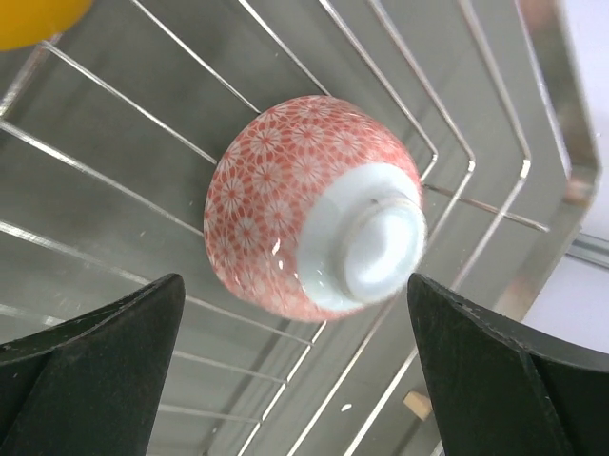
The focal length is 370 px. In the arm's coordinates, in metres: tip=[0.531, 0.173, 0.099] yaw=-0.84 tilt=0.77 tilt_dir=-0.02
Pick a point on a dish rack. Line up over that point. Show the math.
Dish rack: pixel (124, 109)
Spot straight below the gripper: (290, 278)
Error right in the picture: about -0.043 m
Error up in the picture: about 0.064 m
Picture right, in the arm's axes = (cos(yaw), sin(yaw)) = (cos(-0.84), sin(-0.84)) = (0.667, -0.745)
Picture up, in the arm's axes = (-sin(yaw), cos(yaw)) = (0.745, 0.667)
Move = error right * picture right + error up * picture up = -0.043 * (0.667, -0.745) + 0.064 * (0.745, 0.667) = (0.019, 0.075) m
Goal = tip + move = (0.531, 0.173) + (0.019, 0.075) = (0.550, 0.248) m
Length of the move = sqrt(0.019^2 + 0.075^2) = 0.077 m
Already lined up (within 0.02 m)? 0.077 >= 0.02, so no
